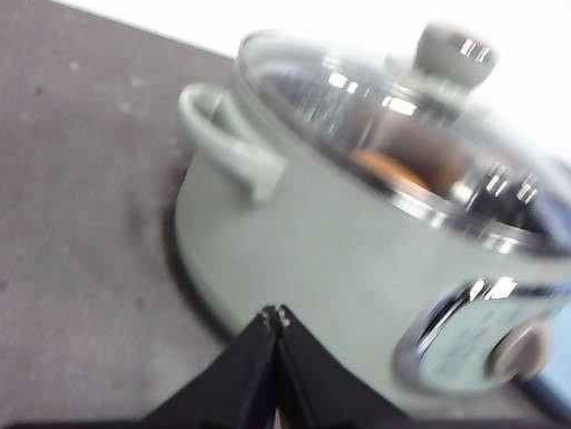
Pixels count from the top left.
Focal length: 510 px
Query: From the camera's point of view, which is nearer: the surface at [265, 197] or the surface at [76, 74]?
Result: The surface at [265, 197].
Query: Tell me the distance from the camera to the surface at [515, 10].
Result: 87.2 cm.
Query: Has the surface at [374, 275] got more than 9 cm of space between it and the camera?
Result: Yep.
Query: Please tell me the depth of the surface at [248, 265] as seen from the camera.
Result: 26.5 cm.
Query: depth check: the surface at [236, 88] vs the surface at [322, 167], which is farther
Result: The surface at [236, 88].
Query: Calculate the distance from the surface at [515, 10] to the surface at [76, 74].
Result: 72.3 cm.
